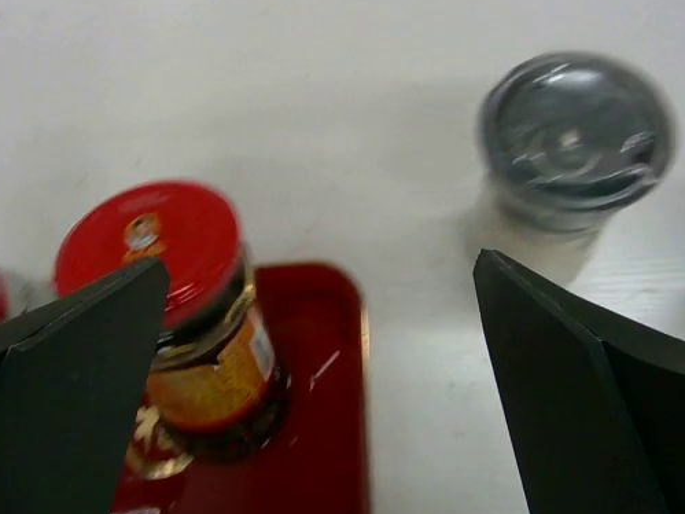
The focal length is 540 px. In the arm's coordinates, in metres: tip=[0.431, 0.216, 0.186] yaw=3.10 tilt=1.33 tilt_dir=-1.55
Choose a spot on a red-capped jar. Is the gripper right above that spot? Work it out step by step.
Red-capped jar: pixel (201, 253)
Where the gripper would land: (394, 358)
Gap right in the picture ≈ -0.047 m
Gap up in the picture ≈ 0.015 m
Picture right, in the arm's axes = (cos(yaw), sin(yaw)) = (cos(3.10), sin(3.10)) = (-0.999, 0.042)
Picture up, in the arm's axes = (-sin(yaw), cos(yaw)) = (-0.042, -0.999)
Move = gap right × picture right + gap up × picture up = -0.047 × (-0.999, 0.042) + 0.015 × (-0.042, -0.999) = (0.046, -0.017) m
Goal = tip + move = (0.431, 0.216) + (0.046, -0.017) = (0.477, 0.199) m
Distance to move = √(0.046² + (-0.017)²) = 0.049 m
Lined up (within 0.02 m)? 0.049 ≥ 0.02, so no
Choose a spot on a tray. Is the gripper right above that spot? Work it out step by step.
Tray: pixel (323, 410)
Where the gripper would land: (394, 358)
Gap right in the picture ≈ -0.039 m
Gap up in the picture ≈ -0.026 m
Picture right, in the arm's axes = (cos(yaw), sin(yaw)) = (cos(3.10), sin(3.10)) = (-0.999, 0.042)
Picture up, in the arm's axes = (-sin(yaw), cos(yaw)) = (-0.042, -0.999)
Move = gap right × picture right + gap up × picture up = -0.039 × (-0.999, 0.042) + (-0.026) × (-0.042, -0.999) = (0.040, 0.024) m
Goal = tip + move = (0.431, 0.216) + (0.040, 0.024) = (0.471, 0.240) m
Distance to move = √(0.040² + 0.024²) = 0.047 m
Lined up (within 0.02 m)? 0.047 ≥ 0.02, so no
